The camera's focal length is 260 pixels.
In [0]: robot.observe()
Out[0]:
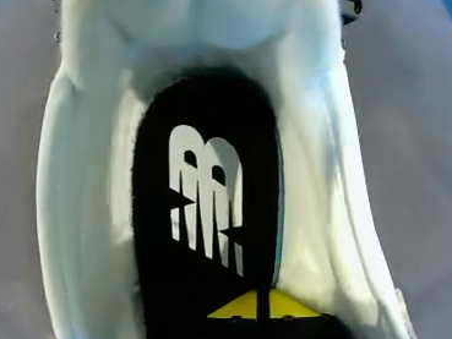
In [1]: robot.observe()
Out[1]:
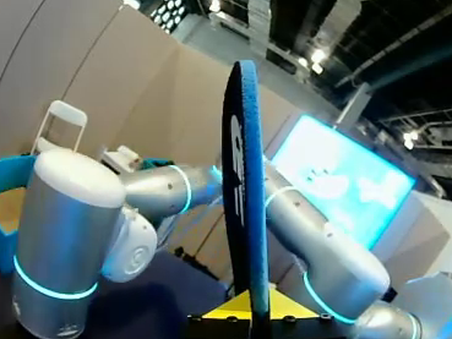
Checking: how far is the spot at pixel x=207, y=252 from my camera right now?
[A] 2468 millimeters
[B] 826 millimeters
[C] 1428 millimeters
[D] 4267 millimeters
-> [A] 2468 millimeters
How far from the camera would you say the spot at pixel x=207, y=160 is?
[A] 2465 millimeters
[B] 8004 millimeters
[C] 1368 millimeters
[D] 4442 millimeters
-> [A] 2465 millimeters
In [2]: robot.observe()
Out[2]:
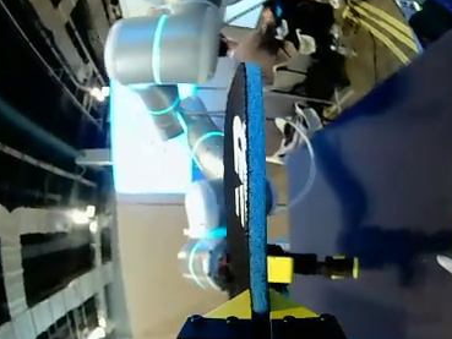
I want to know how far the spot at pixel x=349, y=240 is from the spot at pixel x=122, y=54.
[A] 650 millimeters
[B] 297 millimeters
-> [A] 650 millimeters
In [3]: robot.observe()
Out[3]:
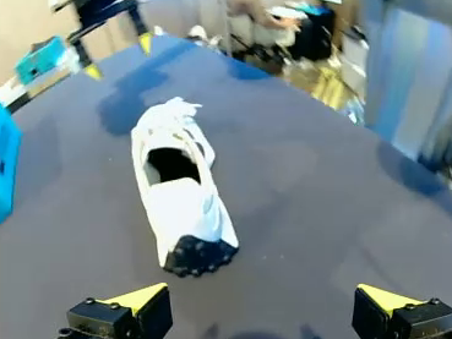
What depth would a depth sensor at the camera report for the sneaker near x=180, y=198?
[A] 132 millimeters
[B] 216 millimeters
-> [B] 216 millimeters
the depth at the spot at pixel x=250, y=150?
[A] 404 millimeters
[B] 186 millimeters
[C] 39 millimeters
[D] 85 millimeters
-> [A] 404 millimeters
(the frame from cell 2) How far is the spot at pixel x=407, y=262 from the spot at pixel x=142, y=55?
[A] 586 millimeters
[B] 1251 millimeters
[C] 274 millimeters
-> [A] 586 millimeters
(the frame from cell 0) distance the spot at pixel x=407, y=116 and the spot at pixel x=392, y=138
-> 27 millimeters
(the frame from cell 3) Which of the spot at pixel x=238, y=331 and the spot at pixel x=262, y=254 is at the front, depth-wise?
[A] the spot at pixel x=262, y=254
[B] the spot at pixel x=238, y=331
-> [B] the spot at pixel x=238, y=331
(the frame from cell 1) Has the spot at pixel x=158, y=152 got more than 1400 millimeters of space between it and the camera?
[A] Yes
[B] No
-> [A] Yes
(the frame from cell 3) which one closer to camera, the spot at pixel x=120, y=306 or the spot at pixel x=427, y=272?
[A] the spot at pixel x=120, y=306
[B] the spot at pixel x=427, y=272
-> [A] the spot at pixel x=120, y=306
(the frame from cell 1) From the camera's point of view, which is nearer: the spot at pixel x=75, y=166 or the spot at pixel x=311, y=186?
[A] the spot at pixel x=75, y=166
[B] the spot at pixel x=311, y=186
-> [A] the spot at pixel x=75, y=166
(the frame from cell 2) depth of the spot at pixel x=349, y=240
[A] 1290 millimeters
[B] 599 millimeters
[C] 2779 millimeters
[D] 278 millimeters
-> [B] 599 millimeters
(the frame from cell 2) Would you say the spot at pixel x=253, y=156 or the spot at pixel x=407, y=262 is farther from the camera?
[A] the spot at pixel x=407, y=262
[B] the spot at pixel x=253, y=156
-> [A] the spot at pixel x=407, y=262
